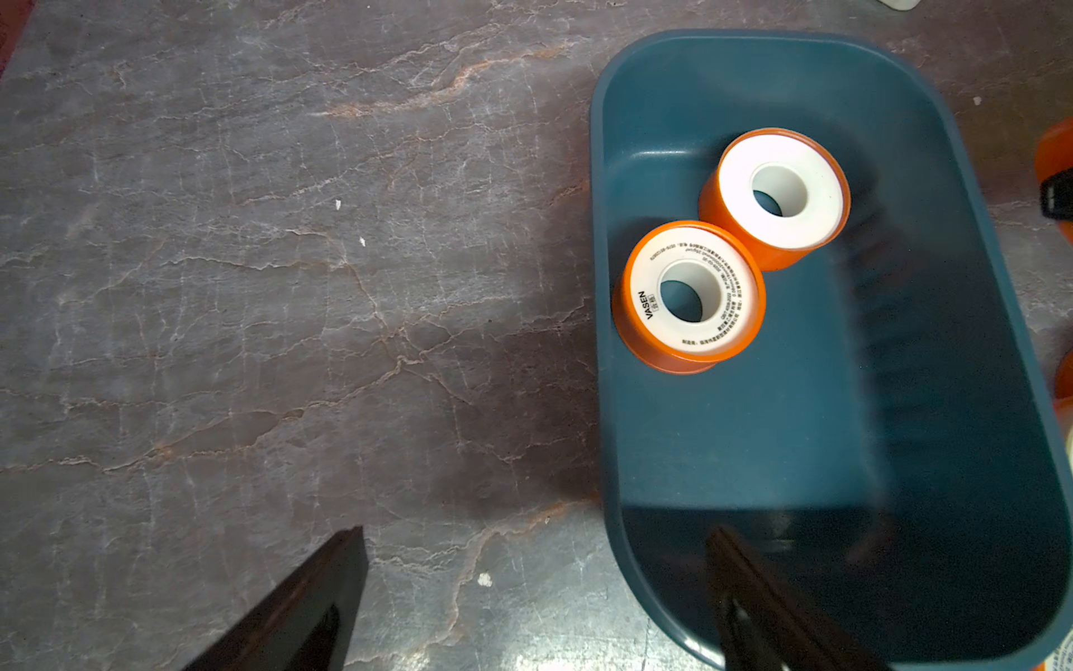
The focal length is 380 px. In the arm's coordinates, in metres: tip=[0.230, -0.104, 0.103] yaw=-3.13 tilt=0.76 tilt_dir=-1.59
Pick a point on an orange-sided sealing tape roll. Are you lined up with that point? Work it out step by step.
Orange-sided sealing tape roll: at (773, 161)
Where the gripper would land, going straight down: (527, 501)
Gap right in the image ≈ 0.135 m
Gap up in the image ≈ 0.163 m
Image right, in the arm's axes = (cos(yaw), sin(yaw)) = (cos(-3.13), sin(-3.13)) = (-1.000, -0.012)
Image up, in the arm's axes = (-sin(yaw), cos(yaw)) = (0.012, -1.000)
Move = gap right * image right + gap up * image up = 0.135 * (-1.000, -0.012) + 0.163 * (0.012, -1.000) = (-0.133, -0.165) m
Goal = tip + move = (0.230, -0.104) + (-0.133, -0.165) = (0.097, -0.269) m
Distance to move = sqrt((-0.133)^2 + (-0.165)^2) = 0.212 m
Lined up (within 0.02 m)? 0.212 >= 0.02, so no
